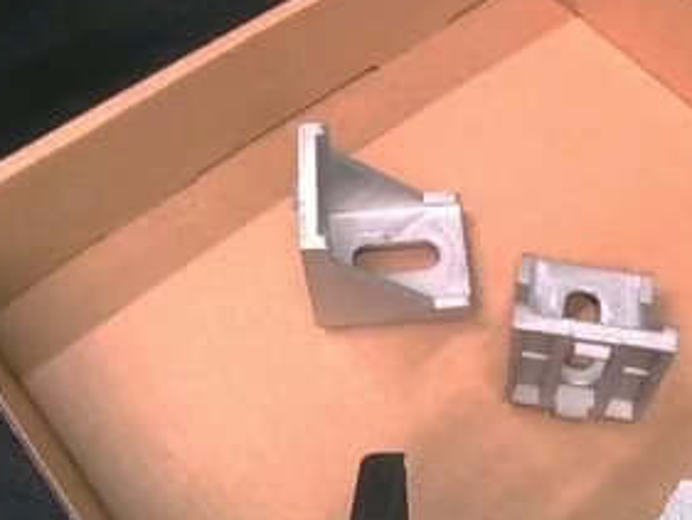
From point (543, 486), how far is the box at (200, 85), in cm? 13.2 cm
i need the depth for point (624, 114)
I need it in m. It's roughly 0.285 m from the lens.
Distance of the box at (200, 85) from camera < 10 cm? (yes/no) no
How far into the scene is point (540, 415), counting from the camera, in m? About 0.241 m from the camera.
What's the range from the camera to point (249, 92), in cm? Roughly 26.8 cm.
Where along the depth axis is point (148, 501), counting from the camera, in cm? The camera is 23.6 cm from point (148, 501).
